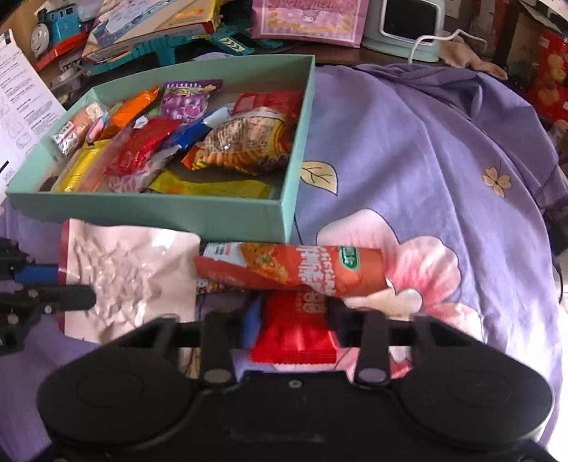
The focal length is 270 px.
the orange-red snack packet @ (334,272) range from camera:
0.157 m.
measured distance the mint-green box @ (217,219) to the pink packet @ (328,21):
0.445 m.
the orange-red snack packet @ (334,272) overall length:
0.122 m.
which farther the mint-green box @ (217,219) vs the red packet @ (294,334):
The mint-green box.
